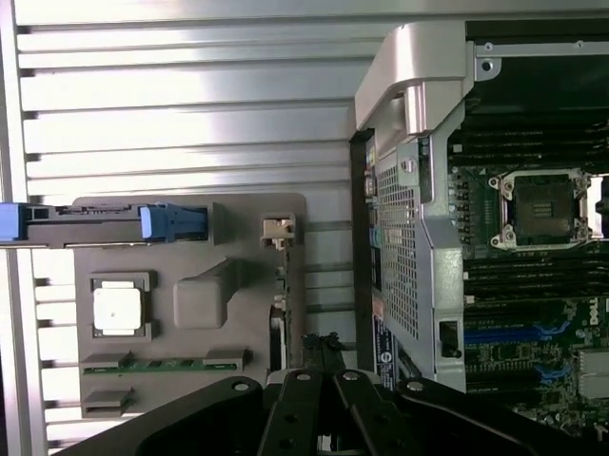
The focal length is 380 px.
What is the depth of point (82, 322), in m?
0.351
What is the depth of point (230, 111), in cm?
35.9
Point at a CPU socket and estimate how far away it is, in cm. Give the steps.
Pixel: (542, 203)
Edge pixels: (499, 211), (586, 208)
Size in the image = sqrt((586 - 499)^2 + (211 - 208)^2) = 87 px
Real size ≈ 8.2 cm
Depth = focal length * real size / size in the image = 380 * 8.2 / 87 = 35.8 cm
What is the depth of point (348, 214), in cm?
36.5
